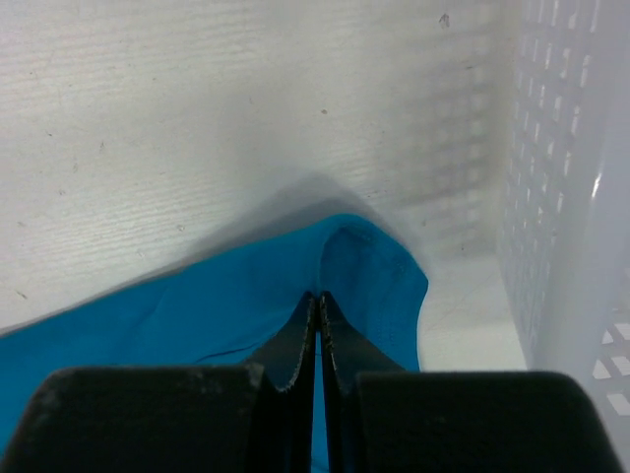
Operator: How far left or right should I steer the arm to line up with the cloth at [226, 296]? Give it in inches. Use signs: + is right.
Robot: -1.8
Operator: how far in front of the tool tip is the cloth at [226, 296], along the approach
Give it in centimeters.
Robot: 1.7
